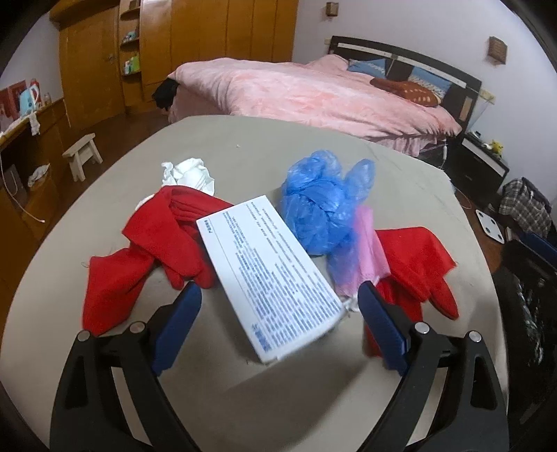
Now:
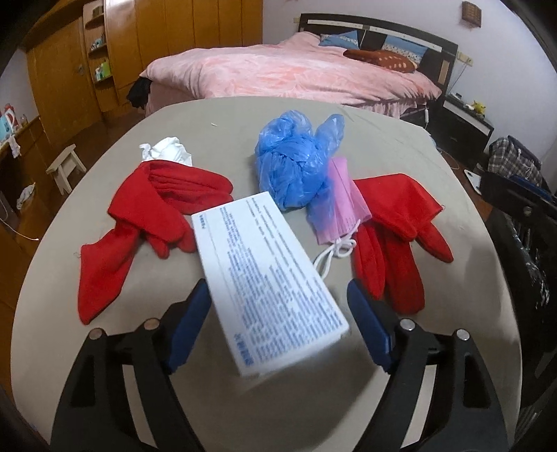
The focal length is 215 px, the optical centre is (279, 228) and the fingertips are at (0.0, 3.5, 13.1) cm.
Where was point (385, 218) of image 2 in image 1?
[402, 275]
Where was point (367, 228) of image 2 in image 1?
[384, 285]
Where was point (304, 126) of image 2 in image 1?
[334, 169]
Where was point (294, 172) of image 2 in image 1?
[321, 222]
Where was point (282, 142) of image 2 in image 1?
[310, 184]
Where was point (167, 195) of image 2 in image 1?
[185, 223]
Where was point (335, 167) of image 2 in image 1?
[361, 219]
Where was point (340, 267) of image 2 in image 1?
[353, 321]
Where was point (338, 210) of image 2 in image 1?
[359, 264]
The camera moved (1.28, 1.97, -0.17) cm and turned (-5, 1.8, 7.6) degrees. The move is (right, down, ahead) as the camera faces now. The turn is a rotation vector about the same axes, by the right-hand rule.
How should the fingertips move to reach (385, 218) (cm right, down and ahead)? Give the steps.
Match in image 1: (402, 275)
Lens distortion: too large to triangulate
Depth ≈ 14.6 cm
Right of the camera ≈ 7.9 cm
Down from the camera ≈ -0.7 cm
From the fingertips = (right, down, depth) - fingertips = (7.9, -0.7, 14.6) - (0.0, 3.5, 13.1) = (7.9, -4.2, 1.5) cm
Would the fingertips close on that exact spot? no
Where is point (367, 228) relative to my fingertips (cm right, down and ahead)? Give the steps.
Match in image 1: (384, 285)
Lens distortion: too large to triangulate
Depth ≈ 15.3 cm
Right of the camera ≈ 6.6 cm
Down from the camera ≈ 0.0 cm
From the fingertips = (right, down, depth) - fingertips = (6.6, 0.0, 15.3) - (0.0, 3.5, 13.1) = (6.6, -3.5, 2.2) cm
Would the fingertips close on that exact spot? no
